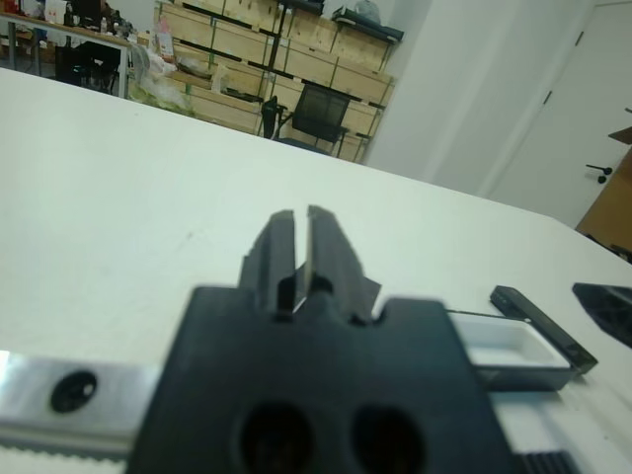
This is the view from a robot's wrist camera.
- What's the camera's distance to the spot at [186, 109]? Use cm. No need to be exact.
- 241 centimeters
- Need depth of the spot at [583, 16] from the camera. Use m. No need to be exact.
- 2.23 meters
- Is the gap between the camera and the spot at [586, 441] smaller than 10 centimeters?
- nope
